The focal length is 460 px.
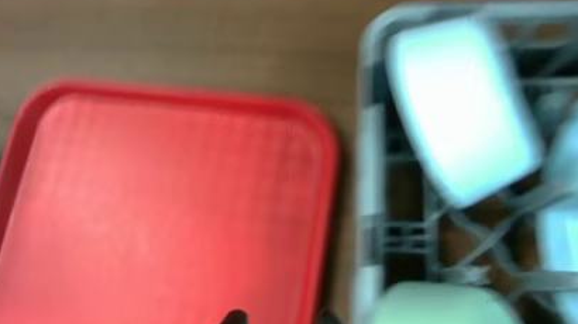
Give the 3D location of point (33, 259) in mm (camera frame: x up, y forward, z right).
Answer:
(-86, 394, -224)

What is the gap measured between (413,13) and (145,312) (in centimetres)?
30.2

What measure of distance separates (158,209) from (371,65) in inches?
8.43

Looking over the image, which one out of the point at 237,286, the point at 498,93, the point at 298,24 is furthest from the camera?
the point at 298,24

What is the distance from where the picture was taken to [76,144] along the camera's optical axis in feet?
1.36

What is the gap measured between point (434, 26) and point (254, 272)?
223mm

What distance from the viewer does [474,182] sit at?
259 mm

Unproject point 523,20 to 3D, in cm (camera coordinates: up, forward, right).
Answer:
(9.0, 29.2, 14.9)

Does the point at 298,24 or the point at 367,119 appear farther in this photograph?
the point at 298,24

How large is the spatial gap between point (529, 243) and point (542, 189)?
0.169ft

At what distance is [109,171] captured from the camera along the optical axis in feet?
1.33

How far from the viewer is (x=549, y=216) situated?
0.980ft

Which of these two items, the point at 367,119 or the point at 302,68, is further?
the point at 302,68

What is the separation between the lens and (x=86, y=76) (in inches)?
17.27

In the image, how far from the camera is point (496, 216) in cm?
33.5

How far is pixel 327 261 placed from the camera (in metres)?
0.36

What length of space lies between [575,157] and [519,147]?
0.184 ft

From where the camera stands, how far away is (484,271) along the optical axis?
0.33m

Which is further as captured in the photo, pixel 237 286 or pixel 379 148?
pixel 237 286

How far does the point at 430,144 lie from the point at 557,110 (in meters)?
0.13

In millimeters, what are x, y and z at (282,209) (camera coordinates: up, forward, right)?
(-38, 372, -5)

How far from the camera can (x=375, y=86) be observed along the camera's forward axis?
304 mm

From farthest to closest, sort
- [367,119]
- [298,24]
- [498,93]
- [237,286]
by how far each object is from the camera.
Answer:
[298,24]
[237,286]
[367,119]
[498,93]
